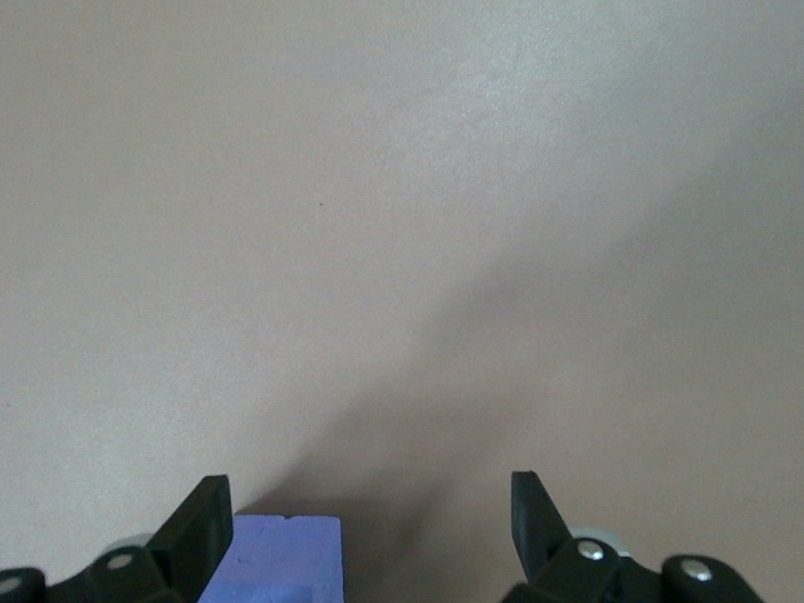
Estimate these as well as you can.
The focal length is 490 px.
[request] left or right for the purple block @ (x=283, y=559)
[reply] left
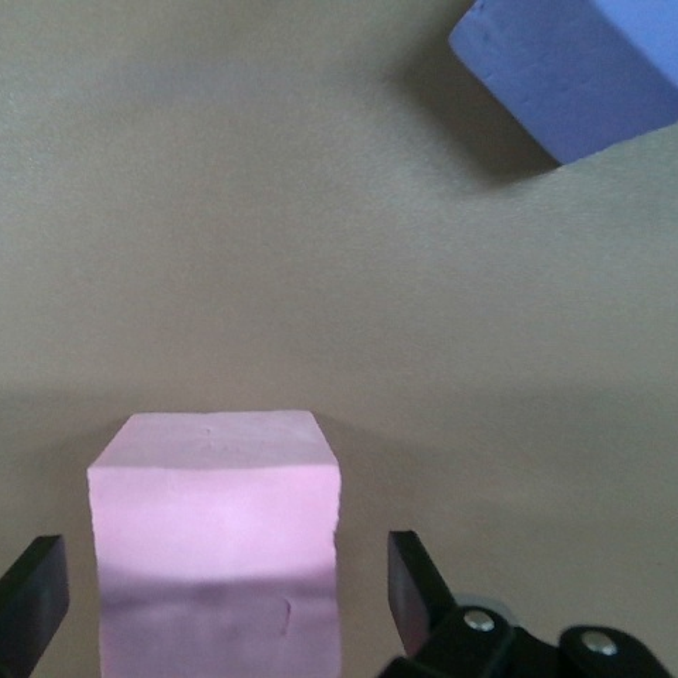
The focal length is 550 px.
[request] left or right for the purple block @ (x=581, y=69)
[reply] right
